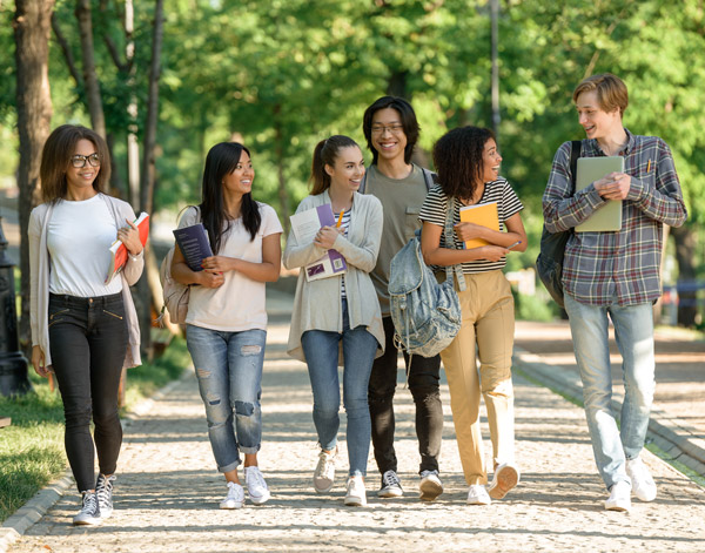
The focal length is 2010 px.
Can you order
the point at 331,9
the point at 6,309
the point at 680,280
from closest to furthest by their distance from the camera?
the point at 6,309
the point at 331,9
the point at 680,280

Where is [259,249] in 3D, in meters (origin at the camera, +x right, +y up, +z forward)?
(-0.51, 0.15, 10.96)

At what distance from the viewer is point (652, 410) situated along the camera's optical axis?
16795mm

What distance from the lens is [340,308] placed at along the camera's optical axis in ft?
34.8

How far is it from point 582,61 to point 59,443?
76.9 feet

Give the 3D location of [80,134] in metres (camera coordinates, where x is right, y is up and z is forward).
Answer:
(-1.42, 0.74, 10.46)

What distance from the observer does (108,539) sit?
31.2 ft

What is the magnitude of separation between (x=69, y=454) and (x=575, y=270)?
2.82 m

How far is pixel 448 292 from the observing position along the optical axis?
1036 cm

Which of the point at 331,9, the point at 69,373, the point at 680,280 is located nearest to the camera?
the point at 69,373

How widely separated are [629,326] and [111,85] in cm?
1698

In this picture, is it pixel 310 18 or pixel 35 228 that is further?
pixel 310 18

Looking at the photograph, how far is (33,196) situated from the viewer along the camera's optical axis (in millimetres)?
19321

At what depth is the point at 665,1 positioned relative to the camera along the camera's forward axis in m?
32.9

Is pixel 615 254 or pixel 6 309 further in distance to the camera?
pixel 6 309

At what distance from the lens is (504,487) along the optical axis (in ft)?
34.2

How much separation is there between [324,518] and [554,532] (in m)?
1.33

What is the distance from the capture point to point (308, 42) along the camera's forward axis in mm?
42903

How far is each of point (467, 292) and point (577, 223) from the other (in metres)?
0.68

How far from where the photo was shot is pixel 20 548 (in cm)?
926

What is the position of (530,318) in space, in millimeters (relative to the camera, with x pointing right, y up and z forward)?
(4988, -1185, 56186)

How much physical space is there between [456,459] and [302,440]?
84.0 inches

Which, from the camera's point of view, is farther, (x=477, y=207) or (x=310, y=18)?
(x=310, y=18)
